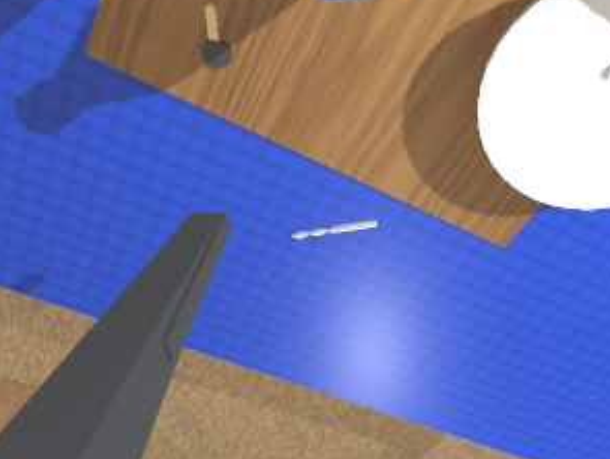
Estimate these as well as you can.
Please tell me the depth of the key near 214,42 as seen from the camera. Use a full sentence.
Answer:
Along the camera's viewing axis, the key near 214,42 is 40.1 cm out.
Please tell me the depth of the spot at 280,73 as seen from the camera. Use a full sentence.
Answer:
Seen from the camera, the spot at 280,73 lies at a depth of 41.2 cm.
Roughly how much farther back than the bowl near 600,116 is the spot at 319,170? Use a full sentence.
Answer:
The spot at 319,170 is more remote from the camera than the bowl near 600,116 by 7.6 cm.
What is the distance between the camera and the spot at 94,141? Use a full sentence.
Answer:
From where the picture was taken, the spot at 94,141 is about 47.8 cm away.
